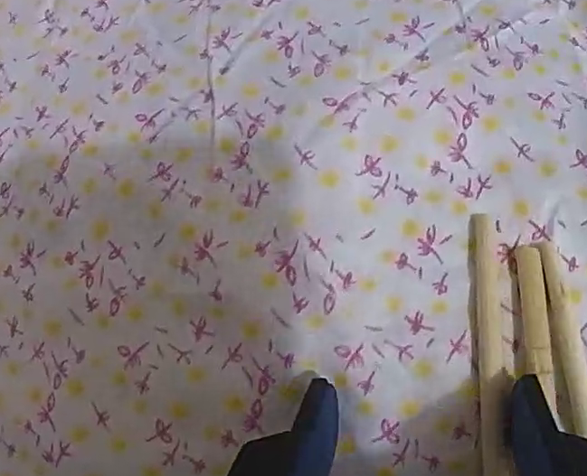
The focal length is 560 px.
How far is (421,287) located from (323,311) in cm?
2.4

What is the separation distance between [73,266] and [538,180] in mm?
125

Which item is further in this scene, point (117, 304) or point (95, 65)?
point (95, 65)

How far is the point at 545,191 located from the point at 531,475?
0.245ft

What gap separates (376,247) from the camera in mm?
134

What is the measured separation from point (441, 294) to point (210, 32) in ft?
0.339

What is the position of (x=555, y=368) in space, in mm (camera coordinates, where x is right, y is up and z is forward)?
(61, -31, 118)

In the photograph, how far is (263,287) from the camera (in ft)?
0.440

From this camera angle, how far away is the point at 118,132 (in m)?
0.155

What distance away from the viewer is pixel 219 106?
15.2 centimetres

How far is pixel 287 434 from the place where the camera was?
9.5 centimetres

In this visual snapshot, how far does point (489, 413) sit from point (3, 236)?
0.464 feet

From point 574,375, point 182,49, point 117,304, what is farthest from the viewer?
point 182,49

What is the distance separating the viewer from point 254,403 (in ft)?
0.414

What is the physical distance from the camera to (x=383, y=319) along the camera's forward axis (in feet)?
0.419

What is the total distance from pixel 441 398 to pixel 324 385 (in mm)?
27

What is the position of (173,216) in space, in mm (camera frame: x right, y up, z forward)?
(-32, 6, 143)

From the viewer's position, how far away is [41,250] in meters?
0.147

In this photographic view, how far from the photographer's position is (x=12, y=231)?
150mm

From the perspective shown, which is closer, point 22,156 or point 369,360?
point 369,360

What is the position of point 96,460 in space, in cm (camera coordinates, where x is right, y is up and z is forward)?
(-5.2, -5.4, 12.8)

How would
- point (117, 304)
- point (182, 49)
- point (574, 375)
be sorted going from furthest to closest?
point (182, 49) → point (117, 304) → point (574, 375)

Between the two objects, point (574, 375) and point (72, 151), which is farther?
point (72, 151)
